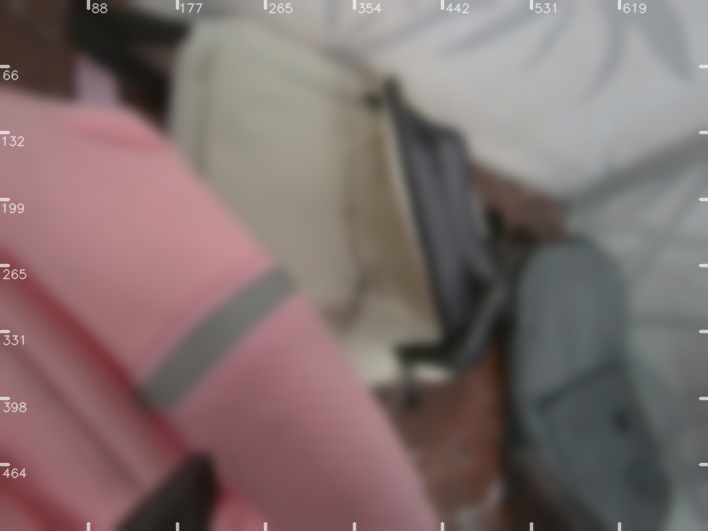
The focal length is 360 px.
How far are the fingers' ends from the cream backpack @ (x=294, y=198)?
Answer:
Roughly 0.277 m.
